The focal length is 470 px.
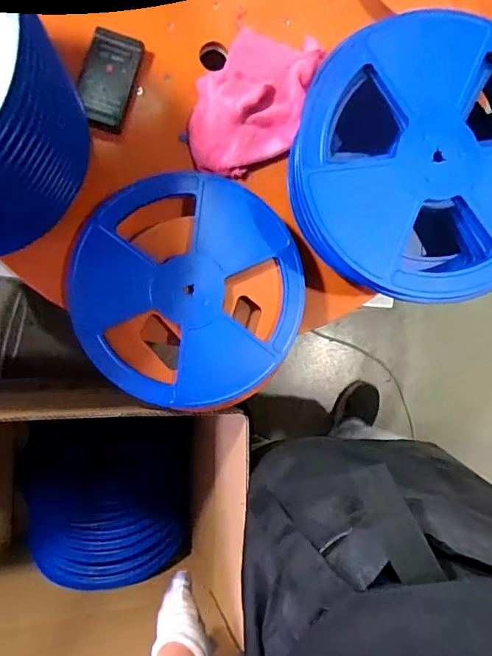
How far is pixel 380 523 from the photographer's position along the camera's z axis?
38.2 cm

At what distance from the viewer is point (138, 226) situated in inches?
25.96

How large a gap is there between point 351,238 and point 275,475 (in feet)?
1.014

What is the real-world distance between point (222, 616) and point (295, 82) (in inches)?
33.69

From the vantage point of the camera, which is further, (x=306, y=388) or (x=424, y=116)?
(x=306, y=388)

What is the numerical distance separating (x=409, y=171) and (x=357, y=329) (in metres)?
0.711

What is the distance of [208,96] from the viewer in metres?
0.680

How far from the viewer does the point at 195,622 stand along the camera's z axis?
53.6 cm

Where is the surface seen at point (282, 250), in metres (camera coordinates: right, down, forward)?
(0.052, -0.111, 0.668)

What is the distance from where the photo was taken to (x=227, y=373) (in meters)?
0.664

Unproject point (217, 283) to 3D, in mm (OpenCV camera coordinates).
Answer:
(-40, -63, 658)

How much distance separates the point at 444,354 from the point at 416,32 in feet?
2.872

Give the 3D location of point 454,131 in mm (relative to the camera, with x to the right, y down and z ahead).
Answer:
(246, -232, 554)

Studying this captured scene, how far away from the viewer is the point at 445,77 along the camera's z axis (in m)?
0.546

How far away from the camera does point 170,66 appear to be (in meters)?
0.692

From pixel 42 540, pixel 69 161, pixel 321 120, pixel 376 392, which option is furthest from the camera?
pixel 376 392

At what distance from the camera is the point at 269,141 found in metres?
0.698

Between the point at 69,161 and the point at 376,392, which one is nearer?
the point at 69,161

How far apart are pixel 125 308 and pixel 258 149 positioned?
1.000 feet

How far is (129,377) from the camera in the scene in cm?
64.5

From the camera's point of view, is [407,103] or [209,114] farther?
[209,114]

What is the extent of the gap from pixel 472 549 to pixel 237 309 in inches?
16.69

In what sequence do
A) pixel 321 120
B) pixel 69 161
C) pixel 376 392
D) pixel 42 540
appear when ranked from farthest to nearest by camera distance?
1. pixel 376 392
2. pixel 42 540
3. pixel 69 161
4. pixel 321 120
